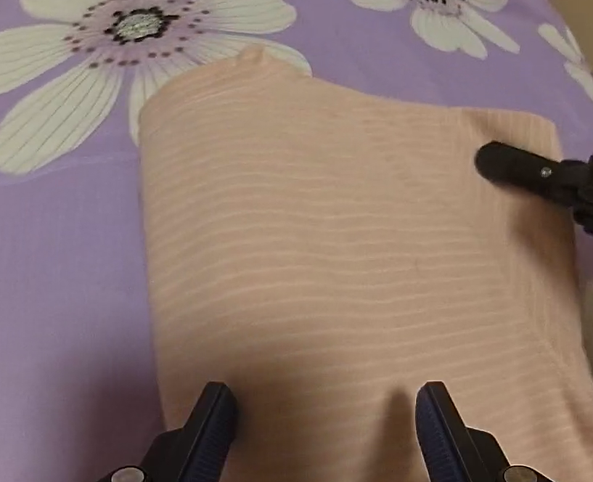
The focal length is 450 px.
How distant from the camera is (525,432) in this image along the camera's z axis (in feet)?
0.488

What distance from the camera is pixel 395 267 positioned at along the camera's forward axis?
0.537 feet

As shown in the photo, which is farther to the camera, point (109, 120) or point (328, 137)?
point (109, 120)

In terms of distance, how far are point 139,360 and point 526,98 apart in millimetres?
396

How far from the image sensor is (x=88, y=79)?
0.778 ft

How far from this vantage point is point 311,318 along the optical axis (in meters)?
0.138

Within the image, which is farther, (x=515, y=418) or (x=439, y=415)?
(x=515, y=418)

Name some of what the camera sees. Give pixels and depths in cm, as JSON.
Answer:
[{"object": "pink striped garment", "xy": [334, 275], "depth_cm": 15.1}]

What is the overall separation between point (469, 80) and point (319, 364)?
0.321 m

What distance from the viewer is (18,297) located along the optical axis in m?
0.156

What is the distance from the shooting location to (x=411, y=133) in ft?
0.695

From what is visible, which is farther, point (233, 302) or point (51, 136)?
point (51, 136)

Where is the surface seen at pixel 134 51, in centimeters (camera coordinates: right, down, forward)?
(-10.6, -12.5, 26.1)

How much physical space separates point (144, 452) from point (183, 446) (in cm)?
7.1

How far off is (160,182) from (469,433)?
0.447 feet

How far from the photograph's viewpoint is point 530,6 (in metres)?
0.502

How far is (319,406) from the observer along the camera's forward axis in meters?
0.125

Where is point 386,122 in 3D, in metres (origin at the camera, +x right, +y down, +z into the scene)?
(0.043, -0.059, 0.211)
